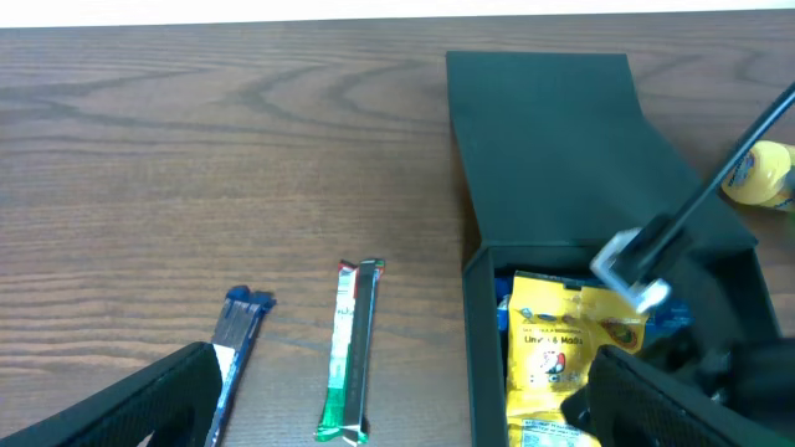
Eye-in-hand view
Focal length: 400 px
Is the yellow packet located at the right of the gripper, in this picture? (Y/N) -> Y
